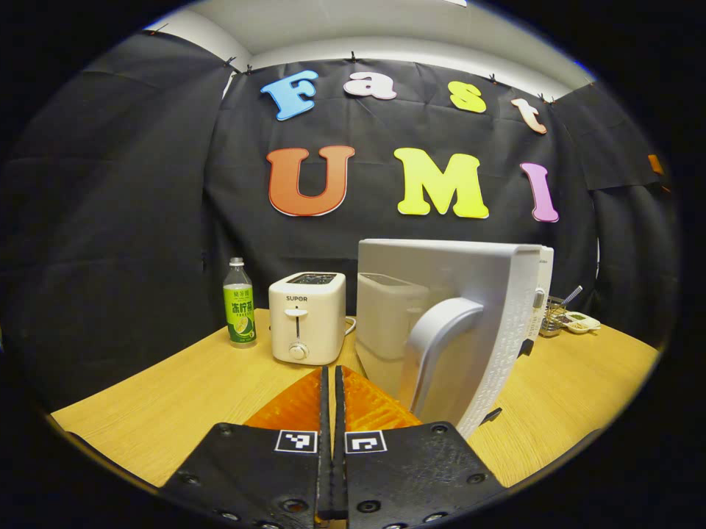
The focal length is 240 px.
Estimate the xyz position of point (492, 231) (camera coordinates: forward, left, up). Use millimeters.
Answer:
(720, -493, 134)

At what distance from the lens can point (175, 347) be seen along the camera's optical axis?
563mm

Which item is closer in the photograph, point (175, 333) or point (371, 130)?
point (175, 333)

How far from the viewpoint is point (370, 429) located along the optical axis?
75mm

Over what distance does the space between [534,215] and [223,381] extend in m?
1.082

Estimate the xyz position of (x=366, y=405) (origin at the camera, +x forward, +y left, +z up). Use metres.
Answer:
(0.095, -0.008, -0.077)

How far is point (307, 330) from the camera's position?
0.361 meters

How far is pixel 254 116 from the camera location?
70.2 centimetres

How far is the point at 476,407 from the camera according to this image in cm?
10.8

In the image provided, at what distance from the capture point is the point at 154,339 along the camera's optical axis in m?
0.496

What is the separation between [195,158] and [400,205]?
2.425 ft

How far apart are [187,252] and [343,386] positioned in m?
0.750

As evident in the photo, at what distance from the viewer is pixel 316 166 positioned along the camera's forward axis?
73.1 centimetres

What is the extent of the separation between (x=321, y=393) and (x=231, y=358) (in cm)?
35.6

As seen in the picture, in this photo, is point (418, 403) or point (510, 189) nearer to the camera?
point (418, 403)

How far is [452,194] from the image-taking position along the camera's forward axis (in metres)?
0.730

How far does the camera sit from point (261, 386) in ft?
0.969

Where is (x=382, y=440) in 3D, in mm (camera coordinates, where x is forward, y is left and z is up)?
(62, -12, -72)

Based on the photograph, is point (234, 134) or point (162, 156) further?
point (234, 134)

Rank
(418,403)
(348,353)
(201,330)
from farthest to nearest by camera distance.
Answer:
(201,330) > (348,353) > (418,403)

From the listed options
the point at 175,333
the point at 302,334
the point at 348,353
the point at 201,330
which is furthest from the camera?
the point at 201,330

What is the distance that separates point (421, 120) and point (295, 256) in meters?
0.763

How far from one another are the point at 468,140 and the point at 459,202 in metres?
0.325
